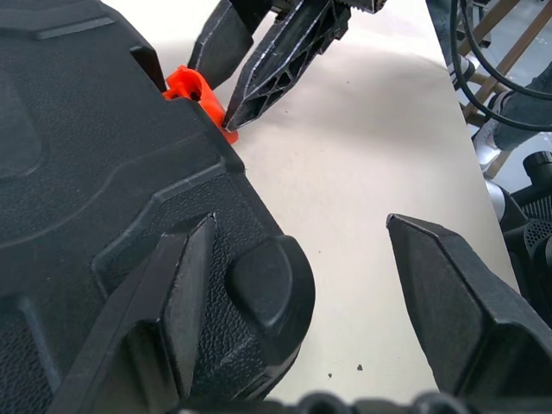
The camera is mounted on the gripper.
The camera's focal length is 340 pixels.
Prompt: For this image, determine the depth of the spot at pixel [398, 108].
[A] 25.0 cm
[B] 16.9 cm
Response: A

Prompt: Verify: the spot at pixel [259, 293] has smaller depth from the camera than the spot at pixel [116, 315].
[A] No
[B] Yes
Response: A

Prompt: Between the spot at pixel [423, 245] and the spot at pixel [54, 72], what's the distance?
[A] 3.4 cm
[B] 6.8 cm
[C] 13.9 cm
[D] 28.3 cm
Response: C

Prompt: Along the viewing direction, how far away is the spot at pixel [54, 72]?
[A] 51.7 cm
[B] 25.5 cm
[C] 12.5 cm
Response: C

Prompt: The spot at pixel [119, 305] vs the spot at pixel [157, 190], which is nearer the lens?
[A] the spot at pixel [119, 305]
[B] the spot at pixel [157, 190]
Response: A

